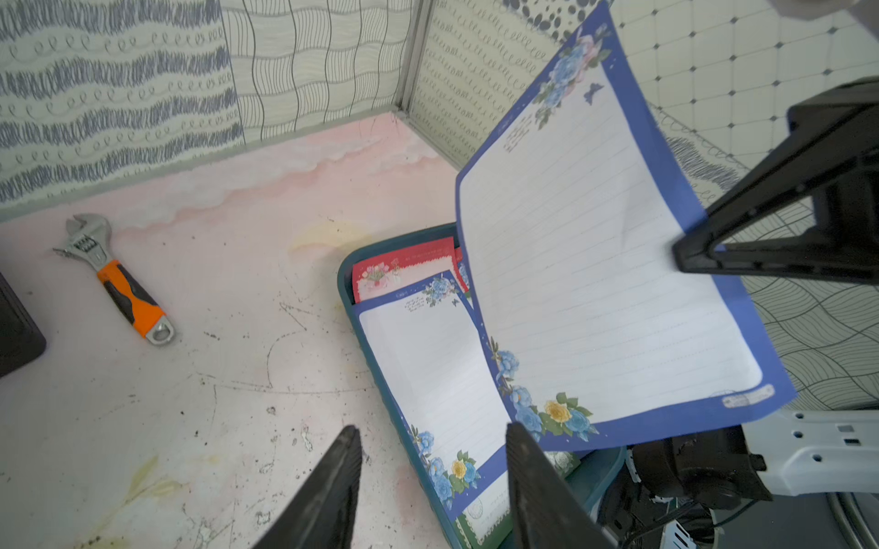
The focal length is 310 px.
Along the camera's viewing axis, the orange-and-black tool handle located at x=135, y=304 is 33 cm out.
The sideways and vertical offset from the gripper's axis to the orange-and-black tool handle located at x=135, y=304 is 32 cm left and 10 cm down.
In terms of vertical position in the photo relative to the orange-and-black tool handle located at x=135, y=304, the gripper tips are further down.
